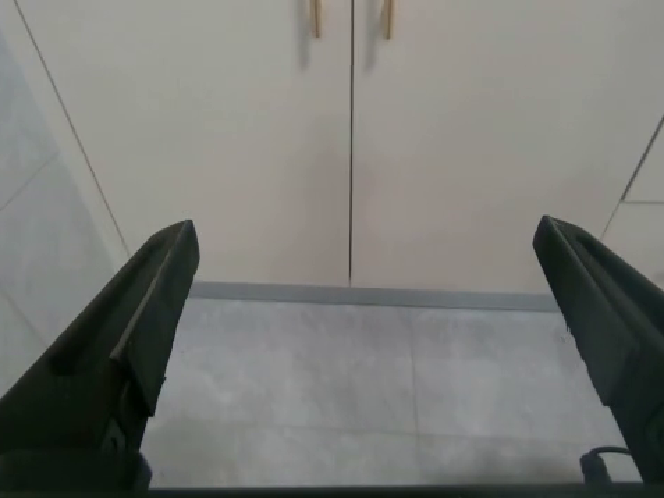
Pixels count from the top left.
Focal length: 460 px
Q: Need depth of the point at x=553, y=320 from the camera. Use inches.
A: 34.4
Q: Between the point at x=398, y=203 and the point at x=60, y=38, which is at greater depth?
A: point at x=398, y=203
Q: What's the camera's distance to the point at x=465, y=138 (inches)?
A: 23.2
Q: Can you estimate how far the point at x=398, y=203 is from the point at x=656, y=217 (inches)?
A: 14.9
